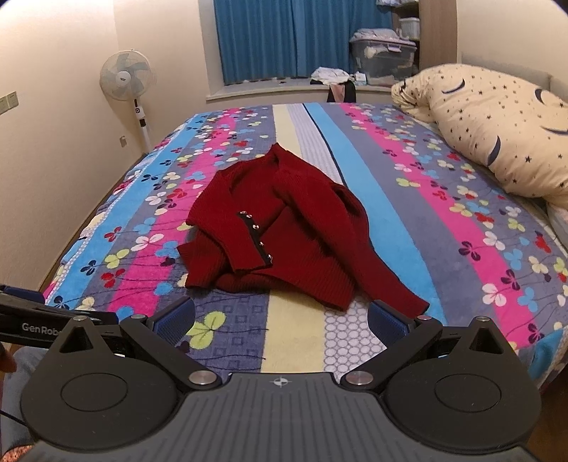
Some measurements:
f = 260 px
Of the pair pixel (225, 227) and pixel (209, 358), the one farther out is pixel (225, 227).
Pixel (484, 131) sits 0.71 m from the camera.
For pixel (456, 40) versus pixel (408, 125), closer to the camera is pixel (408, 125).
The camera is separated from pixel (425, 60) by 1.71 m.
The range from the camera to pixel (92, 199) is 1.57 m.
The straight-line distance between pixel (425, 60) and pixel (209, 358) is 2.59 m.
